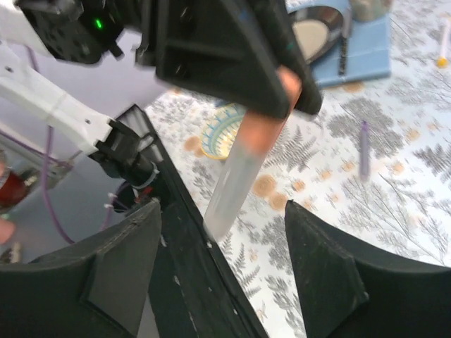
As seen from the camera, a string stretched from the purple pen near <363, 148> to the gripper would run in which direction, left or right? Left.
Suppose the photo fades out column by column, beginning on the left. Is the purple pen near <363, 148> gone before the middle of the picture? No.
